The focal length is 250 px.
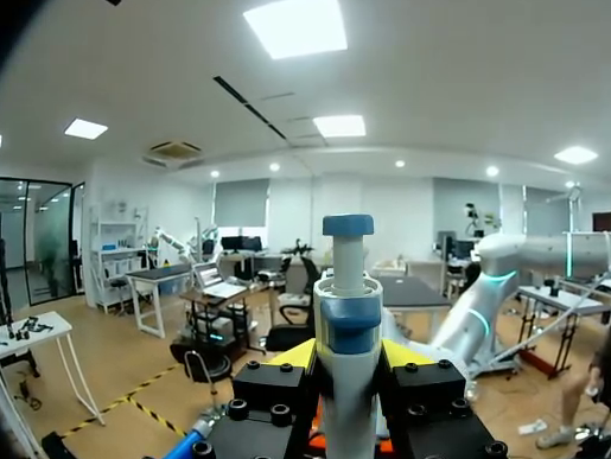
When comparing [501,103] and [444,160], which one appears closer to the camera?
[501,103]

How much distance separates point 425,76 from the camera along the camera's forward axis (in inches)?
67.38

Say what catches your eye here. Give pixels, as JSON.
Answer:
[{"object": "pipette", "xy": [348, 342]}]

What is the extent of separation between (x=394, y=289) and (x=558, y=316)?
3.313m

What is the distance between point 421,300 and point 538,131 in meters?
2.653

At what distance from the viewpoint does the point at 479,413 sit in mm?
1095

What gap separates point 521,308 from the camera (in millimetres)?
3010

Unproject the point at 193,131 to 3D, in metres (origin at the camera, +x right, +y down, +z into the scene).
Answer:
(-1.558, -1.338, 3.020)

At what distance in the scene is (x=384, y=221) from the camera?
5.122 meters

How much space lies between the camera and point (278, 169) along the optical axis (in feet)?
16.536

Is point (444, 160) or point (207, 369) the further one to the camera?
point (444, 160)

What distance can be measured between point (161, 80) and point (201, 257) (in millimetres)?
2166

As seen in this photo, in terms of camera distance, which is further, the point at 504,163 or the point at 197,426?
the point at 504,163

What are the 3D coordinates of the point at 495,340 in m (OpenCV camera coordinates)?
(1.852, 1.108, 1.794)

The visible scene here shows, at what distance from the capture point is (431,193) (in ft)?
16.106

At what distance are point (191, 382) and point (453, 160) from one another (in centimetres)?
473.6

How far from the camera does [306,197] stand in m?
5.575

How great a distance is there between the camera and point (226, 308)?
2941mm
